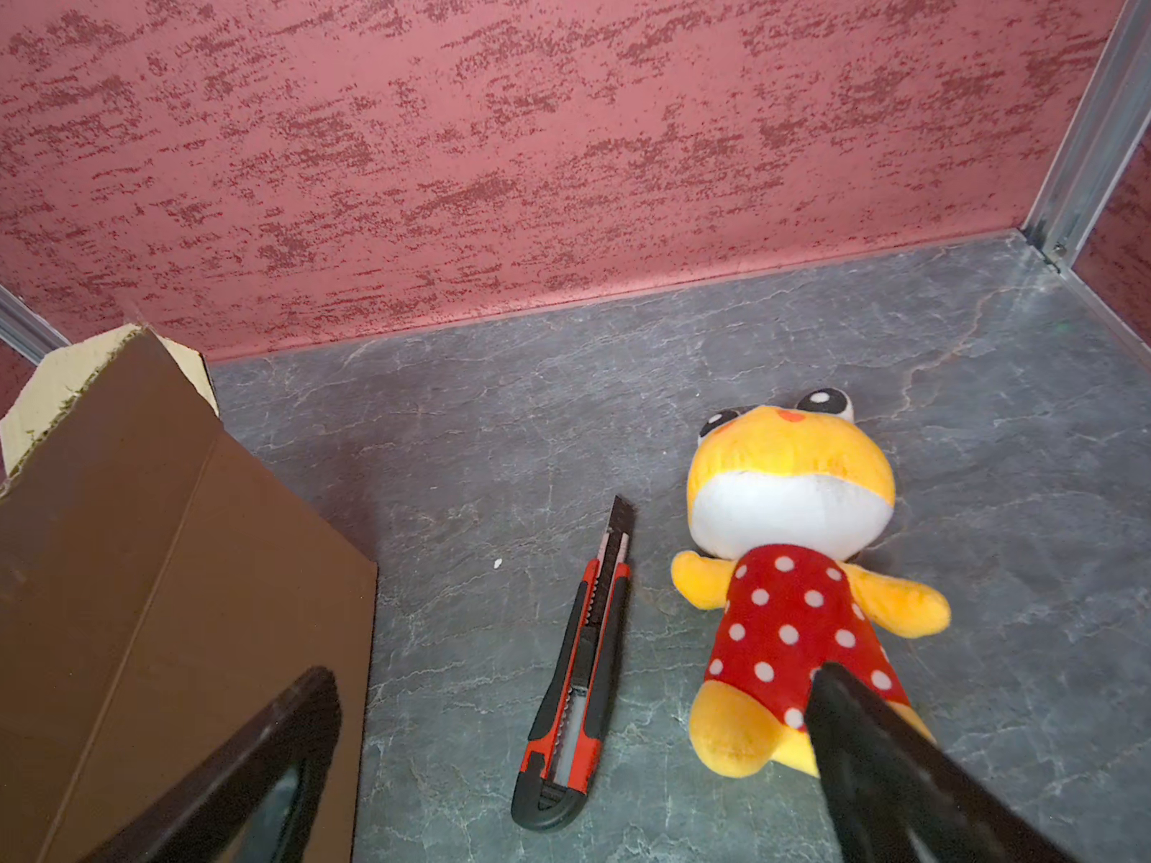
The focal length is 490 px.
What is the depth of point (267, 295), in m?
0.599
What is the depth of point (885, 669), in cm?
21.5
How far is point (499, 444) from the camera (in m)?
0.432
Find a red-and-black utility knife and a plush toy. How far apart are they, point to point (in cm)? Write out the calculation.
Red-and-black utility knife: pixel (562, 750), depth ~ 26.2 cm
Plush toy: pixel (792, 483), depth ~ 25.2 cm
Difference across the image ~ 18.1 cm
Depth difference = 26.2 - 25.2 = 1.0 cm
Total distance = sqrt(difference across the image**2 + depth difference**2) = sqrt(18.1**2 + 1.0**2) = 18.1 cm
